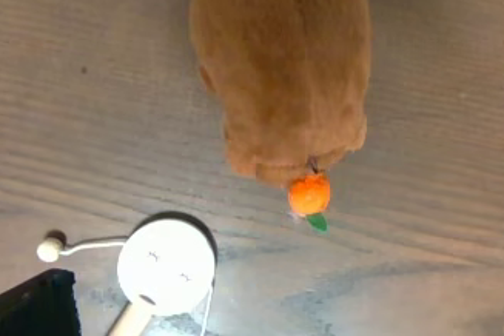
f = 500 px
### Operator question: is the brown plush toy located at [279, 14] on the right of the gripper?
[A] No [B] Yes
A

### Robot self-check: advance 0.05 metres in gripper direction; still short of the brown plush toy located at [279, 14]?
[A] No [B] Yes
B

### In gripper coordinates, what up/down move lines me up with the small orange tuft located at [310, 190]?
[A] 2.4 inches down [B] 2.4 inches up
A

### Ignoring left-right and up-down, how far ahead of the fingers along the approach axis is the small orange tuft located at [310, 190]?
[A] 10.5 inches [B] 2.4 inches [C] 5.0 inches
C

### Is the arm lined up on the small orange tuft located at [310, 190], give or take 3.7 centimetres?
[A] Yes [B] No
B

